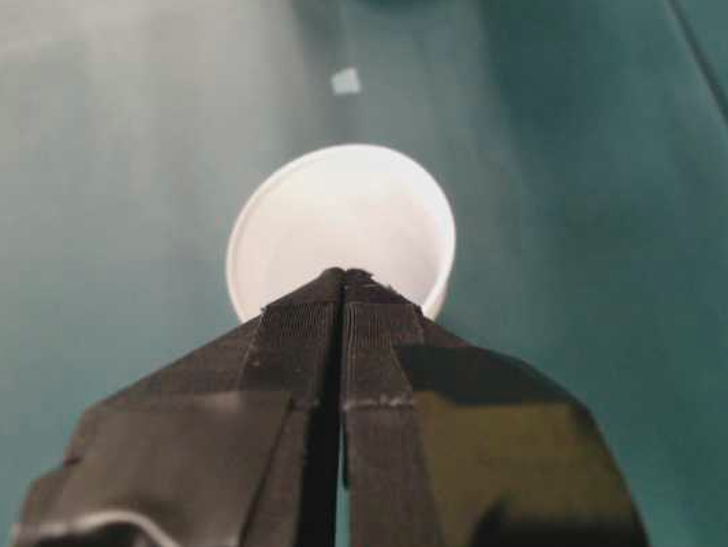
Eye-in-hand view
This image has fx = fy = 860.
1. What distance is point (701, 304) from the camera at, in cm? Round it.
Around 32 cm
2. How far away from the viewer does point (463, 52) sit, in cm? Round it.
Around 39 cm
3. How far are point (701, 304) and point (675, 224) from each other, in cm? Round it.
Around 3 cm
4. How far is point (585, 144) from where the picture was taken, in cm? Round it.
Around 36 cm
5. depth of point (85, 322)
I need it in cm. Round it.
Around 37 cm
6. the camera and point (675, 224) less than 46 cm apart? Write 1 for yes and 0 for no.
1
